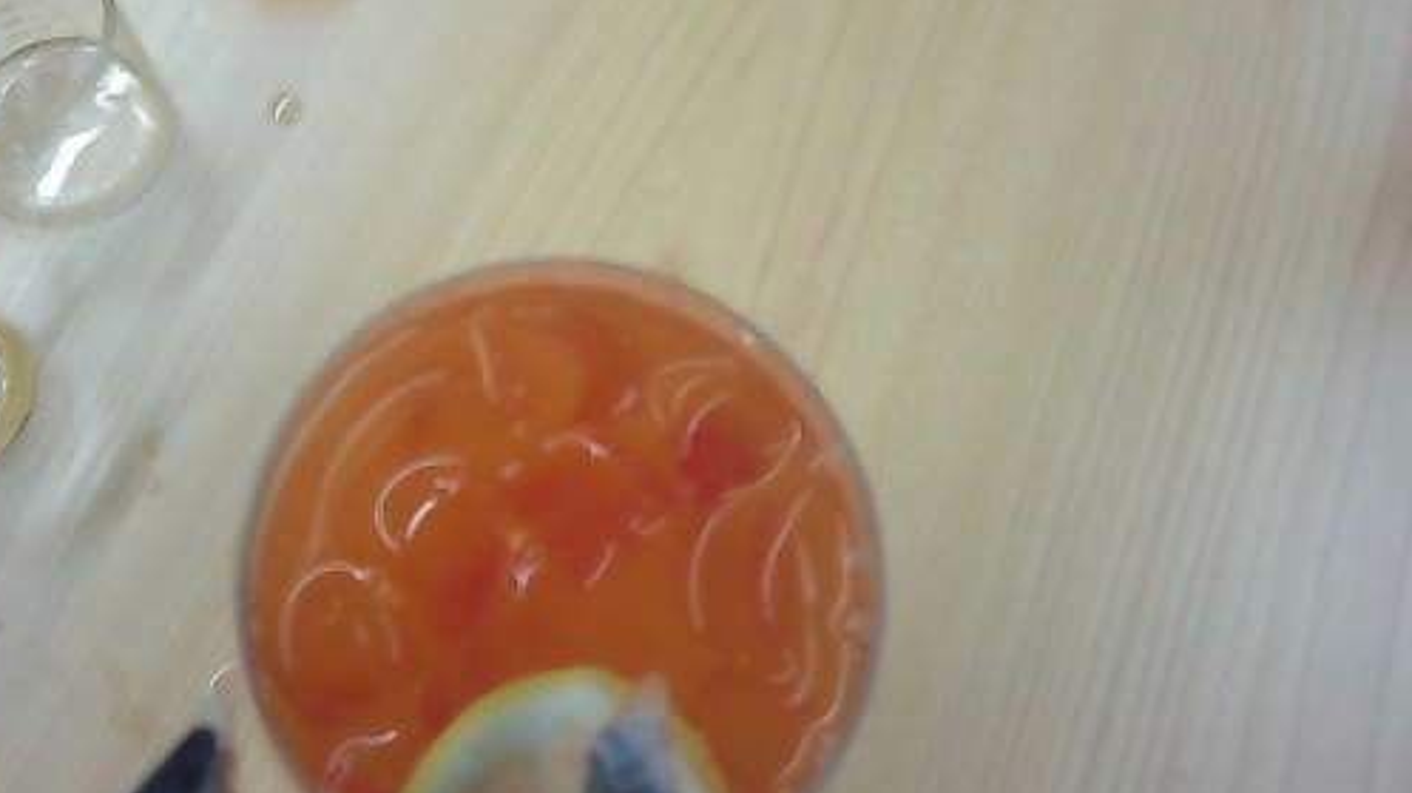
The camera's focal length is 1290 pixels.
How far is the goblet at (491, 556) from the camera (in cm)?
14.4
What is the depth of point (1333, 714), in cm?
31.6
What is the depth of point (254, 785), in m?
0.307
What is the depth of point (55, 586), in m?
0.322
